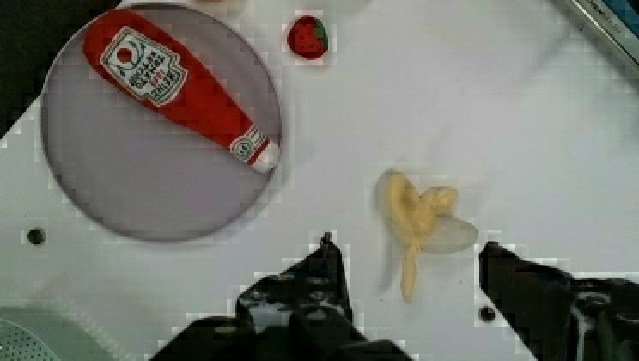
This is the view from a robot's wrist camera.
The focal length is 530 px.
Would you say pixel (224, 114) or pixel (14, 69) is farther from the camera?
pixel (14, 69)

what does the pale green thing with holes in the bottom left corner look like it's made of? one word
Plastic

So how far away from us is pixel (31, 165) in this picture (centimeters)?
roughly 56.2 cm

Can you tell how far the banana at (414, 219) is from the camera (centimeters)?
roughly 57.5 cm

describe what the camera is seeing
A black gripper is over a white table with a red ketchup bottle on a round grey plate, a small strawberry and a yellowish, peeled-banana-like item.

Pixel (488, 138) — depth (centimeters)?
roughly 58.4 cm

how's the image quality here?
It's a bit soft with visible blocky compression artifacts, but the main objects are still clear.

